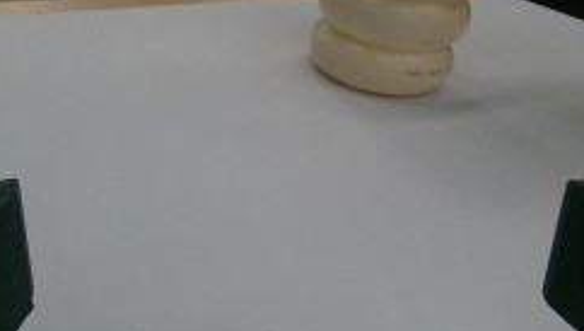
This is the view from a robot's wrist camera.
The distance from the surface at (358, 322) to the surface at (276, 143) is 13 centimeters.
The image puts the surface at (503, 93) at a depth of 42 centimeters.
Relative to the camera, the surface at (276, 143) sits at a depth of 29 centimeters.
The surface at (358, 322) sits 19 centimeters from the camera.
